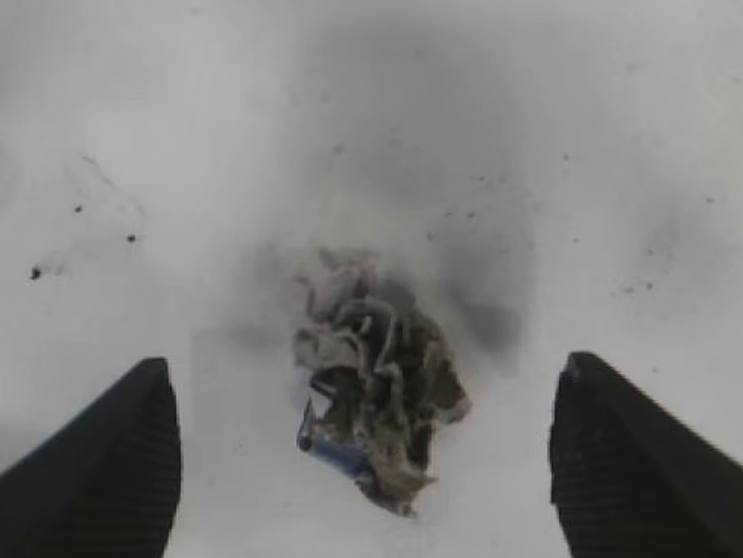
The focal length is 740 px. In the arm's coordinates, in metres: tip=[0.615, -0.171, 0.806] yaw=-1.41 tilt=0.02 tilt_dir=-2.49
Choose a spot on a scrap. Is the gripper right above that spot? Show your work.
Scrap: pixel (373, 396)
Where the gripper would land: (362, 376)
Error right in the picture ≈ 0.002 m
Error up in the picture ≈ -0.002 m
Picture right, in the arm's axes = (cos(yaw), sin(yaw)) = (cos(-1.41), sin(-1.41)) = (0.160, -0.987)
Picture up, in the arm's axes = (-sin(yaw), cos(yaw)) = (0.987, 0.160)
Move = error right * picture right + error up * picture up = 0.002 * (0.160, -0.987) + (-0.002) * (0.987, 0.160) = (-0.002, -0.002) m
New position = tip + move = (0.615, -0.171) + (-0.002, -0.002) = (0.613, -0.173) m
Distance to move = sqrt((-0.002)^2 + (-0.002)^2) = 0.003 m
Lined up (within 0.02 m)? 0.003 < 0.02, so yes
